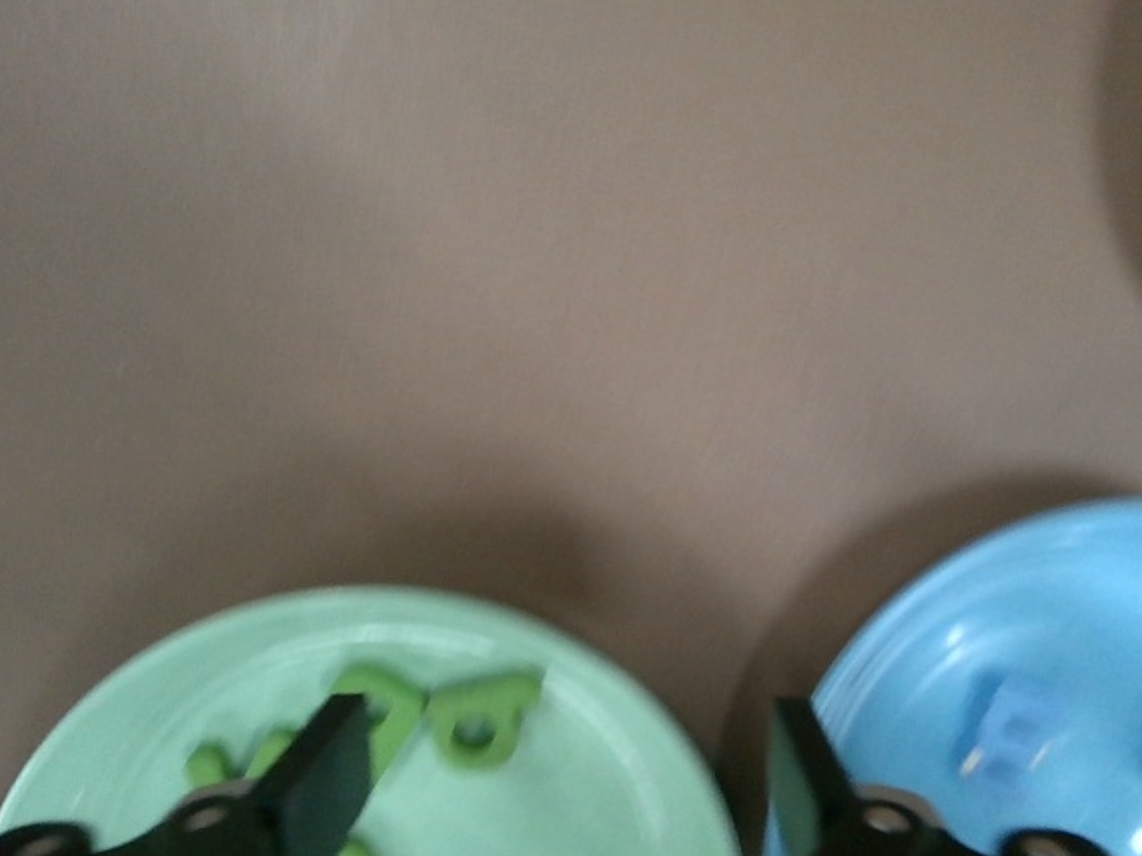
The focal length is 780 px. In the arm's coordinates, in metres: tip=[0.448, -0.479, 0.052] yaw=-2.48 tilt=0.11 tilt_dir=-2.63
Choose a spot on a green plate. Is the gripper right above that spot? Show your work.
Green plate: pixel (572, 830)
Spot straight below the gripper: (561, 675)
Error right in the picture ~ 0.002 m
Error up in the picture ~ -0.052 m
Picture right, in the arm's axes = (cos(yaw), sin(yaw)) = (cos(-2.48), sin(-2.48)) = (-0.789, -0.614)
Picture up, in the arm's axes = (-sin(yaw), cos(yaw)) = (0.614, -0.789)
Move = error right * picture right + error up * picture up = 0.002 * (-0.789, -0.614) + (-0.052) * (0.614, -0.789) = (-0.034, 0.040) m
New position = tip + move = (0.448, -0.479) + (-0.034, 0.040) = (0.414, -0.439) m
Length of the move = sqrt((-0.034)**2 + 0.040**2) = 0.052 m
Lined up (within 0.02 m)? 0.052 >= 0.02, so no
